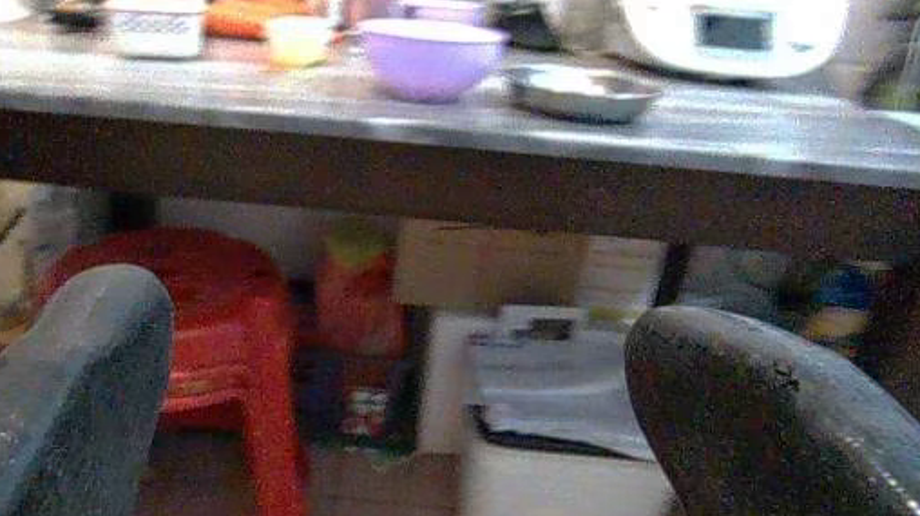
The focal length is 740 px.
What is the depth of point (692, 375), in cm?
8.9
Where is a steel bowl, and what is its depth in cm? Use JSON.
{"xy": [560, 91], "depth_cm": 66.0}
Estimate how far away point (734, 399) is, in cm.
8.0
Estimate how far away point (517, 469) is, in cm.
106.0
